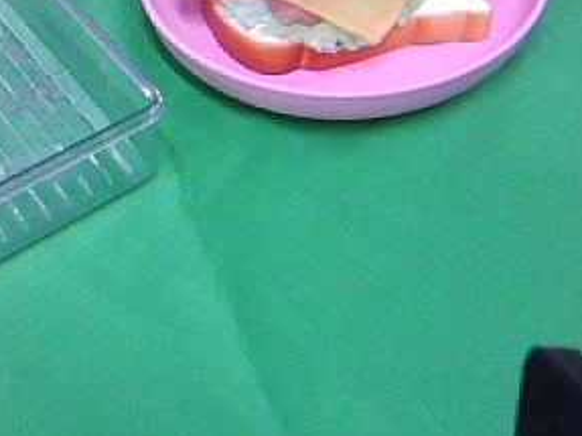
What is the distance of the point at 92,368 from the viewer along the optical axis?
1.316 ft

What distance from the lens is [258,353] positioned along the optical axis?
0.41 m

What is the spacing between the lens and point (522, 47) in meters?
0.52

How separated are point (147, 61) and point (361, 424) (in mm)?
221

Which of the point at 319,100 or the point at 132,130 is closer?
the point at 132,130

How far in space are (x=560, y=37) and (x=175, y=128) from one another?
20.4cm

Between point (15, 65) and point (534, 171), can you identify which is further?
point (15, 65)

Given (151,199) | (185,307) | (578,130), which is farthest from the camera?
(578,130)

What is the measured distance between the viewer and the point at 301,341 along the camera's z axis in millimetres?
412

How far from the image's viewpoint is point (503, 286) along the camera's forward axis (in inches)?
16.95

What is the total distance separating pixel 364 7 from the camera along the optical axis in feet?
1.61

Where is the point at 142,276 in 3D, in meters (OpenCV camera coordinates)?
(-0.064, 0.025, 0.428)

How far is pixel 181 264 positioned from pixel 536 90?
0.649 ft

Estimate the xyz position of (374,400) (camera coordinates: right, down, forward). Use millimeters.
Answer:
(32, 70, 397)

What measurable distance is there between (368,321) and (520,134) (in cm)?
12.9

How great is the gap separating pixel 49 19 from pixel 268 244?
0.17 meters

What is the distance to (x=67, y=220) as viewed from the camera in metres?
0.44

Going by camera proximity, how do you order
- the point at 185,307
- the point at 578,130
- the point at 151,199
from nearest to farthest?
the point at 185,307, the point at 151,199, the point at 578,130

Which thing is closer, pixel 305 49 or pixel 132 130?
pixel 132 130

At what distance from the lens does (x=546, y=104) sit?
1.622 feet

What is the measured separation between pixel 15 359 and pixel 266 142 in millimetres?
155

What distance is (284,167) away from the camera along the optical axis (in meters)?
0.47

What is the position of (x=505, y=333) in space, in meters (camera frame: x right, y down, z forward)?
(0.086, 0.046, 0.417)
